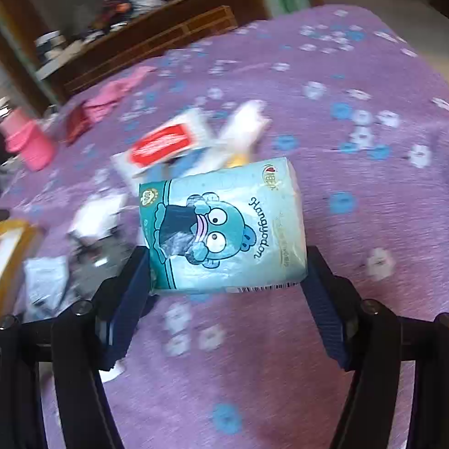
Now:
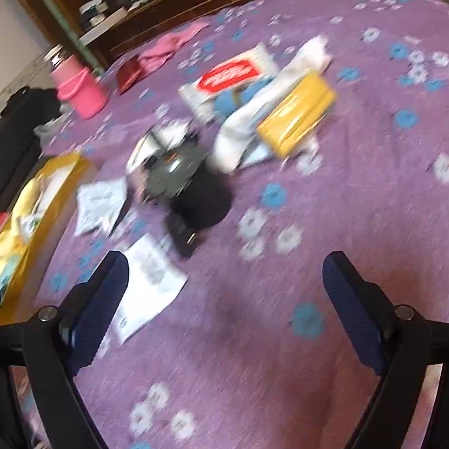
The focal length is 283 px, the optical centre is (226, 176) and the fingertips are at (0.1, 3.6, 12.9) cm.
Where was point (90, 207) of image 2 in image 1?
[37, 280]
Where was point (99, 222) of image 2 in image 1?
[46, 297]
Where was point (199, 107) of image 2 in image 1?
[132, 179]
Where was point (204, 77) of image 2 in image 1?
[137, 146]
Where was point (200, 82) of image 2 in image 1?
[133, 152]
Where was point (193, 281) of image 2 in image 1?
[129, 368]
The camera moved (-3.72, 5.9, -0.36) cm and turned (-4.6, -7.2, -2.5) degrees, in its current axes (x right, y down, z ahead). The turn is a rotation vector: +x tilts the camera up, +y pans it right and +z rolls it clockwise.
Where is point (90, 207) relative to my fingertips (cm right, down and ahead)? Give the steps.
In image 1: (37, 280)
Lens distortion: too large to triangulate
Estimated depth ≈ 31.5 cm
Right of the camera ≈ -16.6 cm
Down from the camera ≈ 3.8 cm
From the fingertips = (right, down, depth) - fingertips = (-16.6, 3.8, 31.5) - (0.1, 3.6, 12.9) = (-16.7, 0.2, 18.6) cm
Would the fingertips close on that exact spot? no
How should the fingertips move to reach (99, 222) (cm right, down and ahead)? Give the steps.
In image 1: (46, 297)
Lens distortion: too large to triangulate
Estimated depth ≈ 29.6 cm
Right of the camera ≈ -14.4 cm
Down from the camera ≈ 5.3 cm
From the fingertips = (right, down, depth) - fingertips = (-14.4, 5.3, 29.6) - (0.1, 3.6, 12.9) = (-14.5, 1.7, 16.7) cm
Would the fingertips close on that exact spot? no
